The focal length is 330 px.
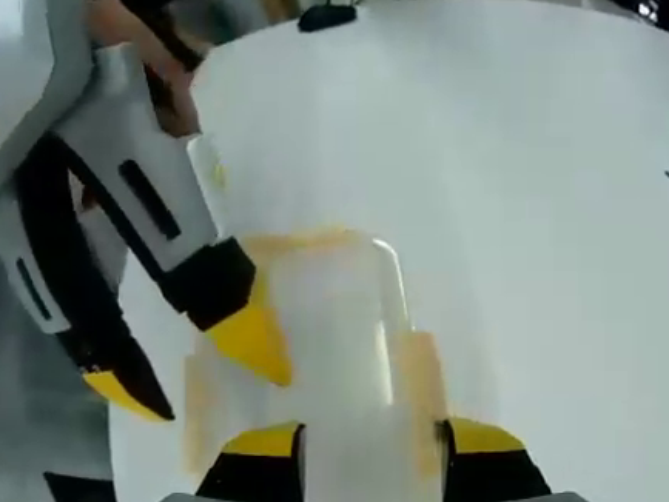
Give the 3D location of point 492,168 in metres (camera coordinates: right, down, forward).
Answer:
(0.132, -0.072, 0.247)

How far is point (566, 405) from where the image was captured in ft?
0.492

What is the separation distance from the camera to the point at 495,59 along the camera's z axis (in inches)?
12.88

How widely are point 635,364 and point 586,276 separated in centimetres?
7.8

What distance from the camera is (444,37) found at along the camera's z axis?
374mm

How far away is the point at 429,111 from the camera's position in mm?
296

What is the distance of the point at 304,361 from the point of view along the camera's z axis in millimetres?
210

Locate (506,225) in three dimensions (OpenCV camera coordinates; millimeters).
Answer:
(128, -20, 220)

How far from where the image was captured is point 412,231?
0.236 metres

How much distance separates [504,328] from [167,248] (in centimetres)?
19.4

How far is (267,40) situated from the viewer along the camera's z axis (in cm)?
48.9

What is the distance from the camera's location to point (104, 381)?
0.354ft

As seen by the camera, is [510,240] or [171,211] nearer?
[171,211]

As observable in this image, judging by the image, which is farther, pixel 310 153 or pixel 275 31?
pixel 275 31

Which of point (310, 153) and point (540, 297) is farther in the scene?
point (310, 153)

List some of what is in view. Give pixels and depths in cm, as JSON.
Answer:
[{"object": "container", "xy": [336, 336], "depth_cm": 21.3}]

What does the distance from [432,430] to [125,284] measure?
0.311m

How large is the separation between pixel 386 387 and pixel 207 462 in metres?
0.145
